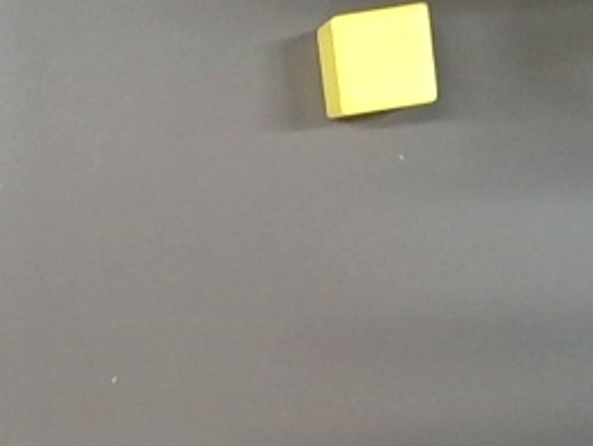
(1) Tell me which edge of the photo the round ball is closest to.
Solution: It's a cube, nearest the top edge.
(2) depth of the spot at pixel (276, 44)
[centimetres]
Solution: 51.8 centimeters.
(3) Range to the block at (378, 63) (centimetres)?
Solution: 47.4 centimeters.
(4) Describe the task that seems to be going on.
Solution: Possibly picking up or placing a block
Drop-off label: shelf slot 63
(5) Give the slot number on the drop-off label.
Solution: The drop-off label says slot 63.
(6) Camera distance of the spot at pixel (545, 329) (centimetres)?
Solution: 55.3 centimeters.
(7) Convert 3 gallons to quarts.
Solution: 12 quarts
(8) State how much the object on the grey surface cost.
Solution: I can't tell what it cost from a photo.
